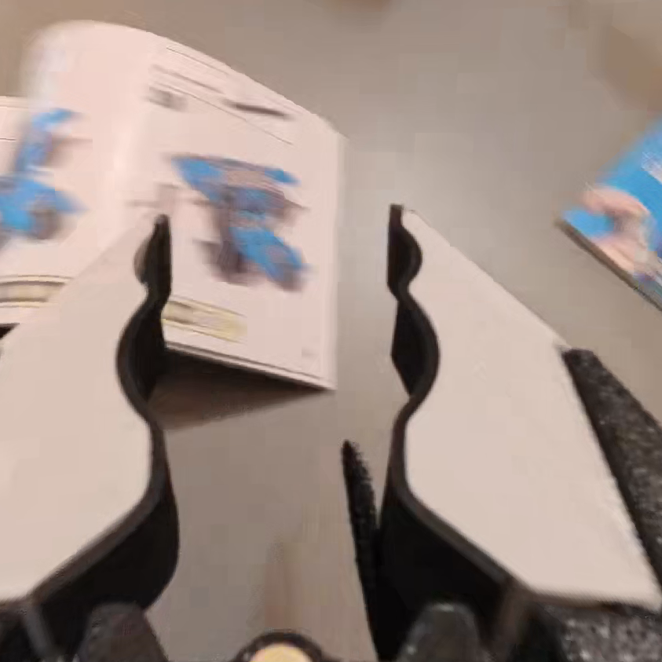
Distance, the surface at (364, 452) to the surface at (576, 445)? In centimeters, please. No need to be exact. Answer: 17 centimeters
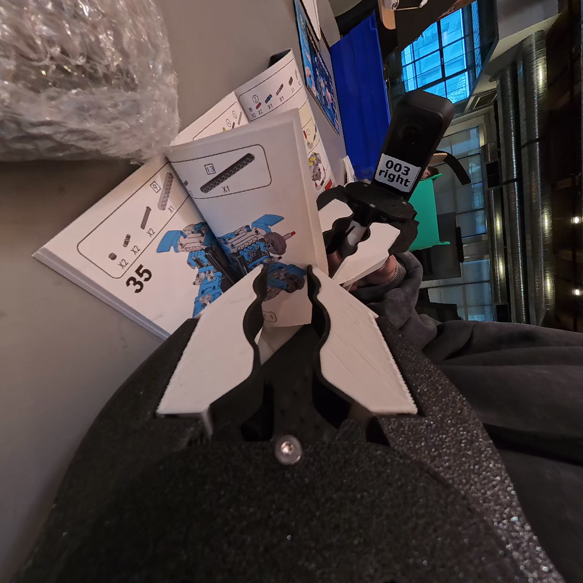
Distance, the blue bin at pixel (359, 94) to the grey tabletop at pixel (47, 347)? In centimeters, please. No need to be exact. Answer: 70 centimeters
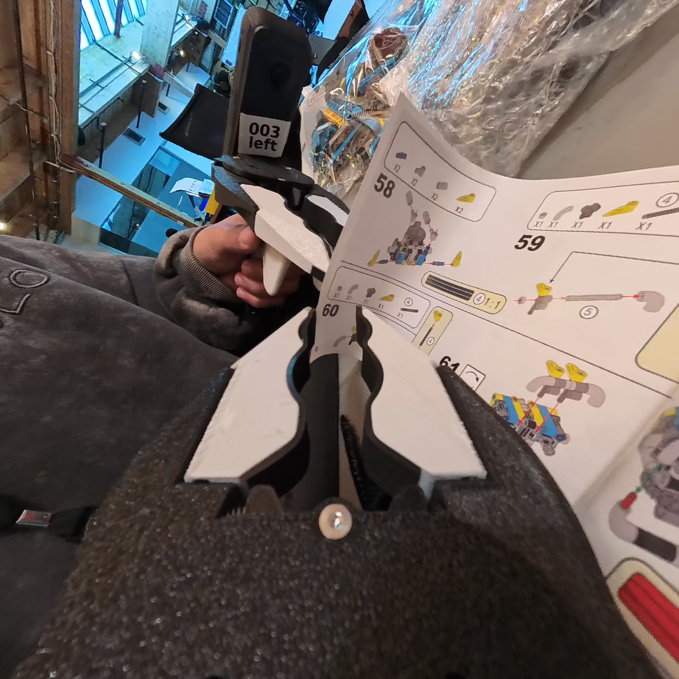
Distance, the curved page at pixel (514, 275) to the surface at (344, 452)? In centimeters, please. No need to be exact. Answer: 14 centimeters
